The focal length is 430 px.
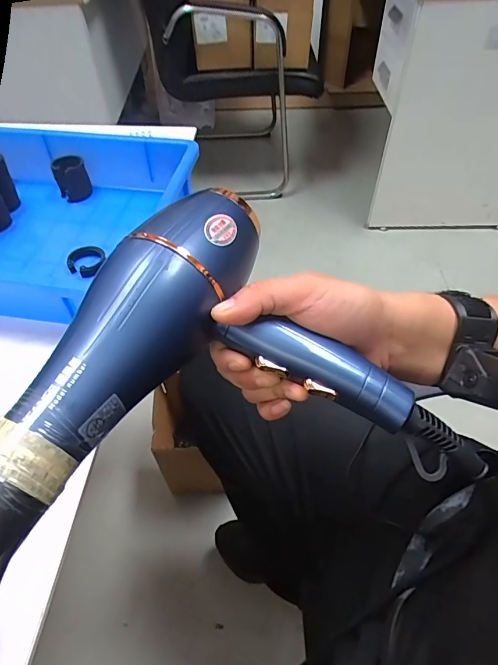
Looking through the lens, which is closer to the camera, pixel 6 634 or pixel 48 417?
pixel 48 417

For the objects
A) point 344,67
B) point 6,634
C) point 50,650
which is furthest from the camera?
point 344,67

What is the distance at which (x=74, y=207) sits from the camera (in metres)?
0.50

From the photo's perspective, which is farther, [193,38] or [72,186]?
[193,38]

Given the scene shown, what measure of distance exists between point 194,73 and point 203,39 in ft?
0.40

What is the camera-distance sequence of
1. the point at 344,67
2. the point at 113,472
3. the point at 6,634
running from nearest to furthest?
1. the point at 6,634
2. the point at 113,472
3. the point at 344,67

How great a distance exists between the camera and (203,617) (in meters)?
0.89

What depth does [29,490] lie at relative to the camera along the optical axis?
0.20 meters

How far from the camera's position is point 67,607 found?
34.35 inches

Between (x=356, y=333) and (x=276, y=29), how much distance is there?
1.45 m

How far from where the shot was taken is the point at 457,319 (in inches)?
11.69

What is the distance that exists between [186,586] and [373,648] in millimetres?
664

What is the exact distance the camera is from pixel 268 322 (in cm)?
26.7

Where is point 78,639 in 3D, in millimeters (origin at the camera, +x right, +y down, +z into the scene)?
(-338, 608, 848)

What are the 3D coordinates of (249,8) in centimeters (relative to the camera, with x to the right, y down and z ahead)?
(0.3, -100.9, 133.5)

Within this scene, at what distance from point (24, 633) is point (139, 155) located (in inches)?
17.42

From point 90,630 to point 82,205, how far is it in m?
0.84

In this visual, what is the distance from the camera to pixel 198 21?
4.377ft

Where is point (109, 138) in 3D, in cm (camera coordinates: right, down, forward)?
(-15.6, -21.6, 47.8)

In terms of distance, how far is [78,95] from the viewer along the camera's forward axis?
123.8cm

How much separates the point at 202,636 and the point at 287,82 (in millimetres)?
1656

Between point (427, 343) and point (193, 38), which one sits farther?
point (193, 38)

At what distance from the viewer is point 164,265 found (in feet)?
0.81
